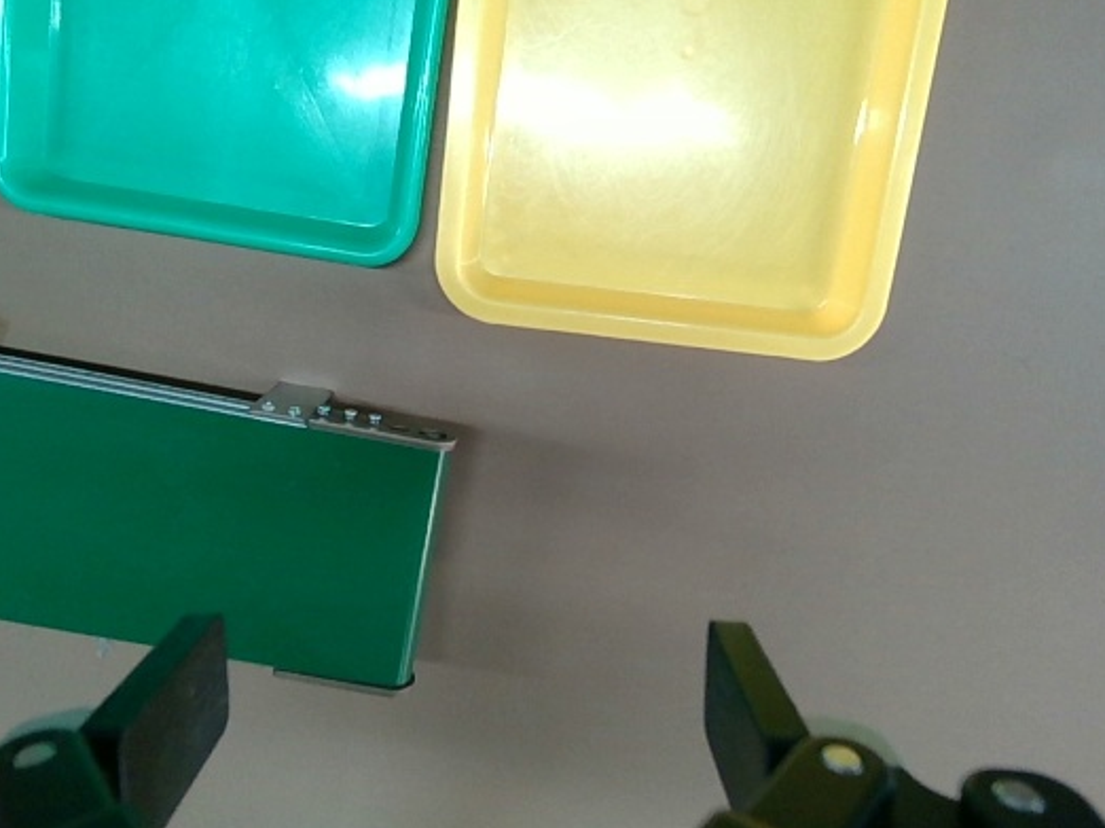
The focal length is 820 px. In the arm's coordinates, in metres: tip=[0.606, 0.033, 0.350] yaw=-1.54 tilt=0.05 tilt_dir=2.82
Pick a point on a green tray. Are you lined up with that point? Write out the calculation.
Green tray: pixel (219, 1)
Where the gripper would land: (514, 348)
Gap right in the image ≈ -0.169 m
Gap up in the image ≈ 0.208 m
Image right, in the arm's axes = (cos(yaw), sin(yaw)) = (cos(-1.54), sin(-1.54)) = (0.031, -1.000)
Image up, in the arm's axes = (-sin(yaw), cos(yaw)) = (1.000, 0.031)
Move = gap right × image right + gap up × image up = -0.169 × (0.031, -1.000) + 0.208 × (1.000, 0.031) = (0.203, 0.175) m
Target = tip + move = (0.606, 0.033) + (0.203, 0.175) = (0.809, 0.208) m
Length of the move = √(0.203² + 0.175²) = 0.268 m
Lined up (within 0.02 m)? 0.268 ≥ 0.02, so no
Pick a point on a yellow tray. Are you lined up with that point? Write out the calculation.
Yellow tray: pixel (699, 11)
Where the gripper would land: (514, 348)
Gap right in the image ≈ 0.110 m
Gap up in the image ≈ 0.197 m
Image right, in the arm's axes = (cos(yaw), sin(yaw)) = (cos(-1.54), sin(-1.54)) = (0.031, -1.000)
Image up, in the arm's axes = (-sin(yaw), cos(yaw)) = (1.000, 0.031)
Move = gap right × image right + gap up × image up = 0.110 × (0.031, -1.000) + 0.197 × (1.000, 0.031) = (0.200, -0.104) m
Target = tip + move = (0.606, 0.033) + (0.200, -0.104) = (0.806, -0.071) m
Length of the move = √(0.200² + (-0.104)²) = 0.225 m
Lined up (within 0.02 m)? 0.225 ≥ 0.02, so no
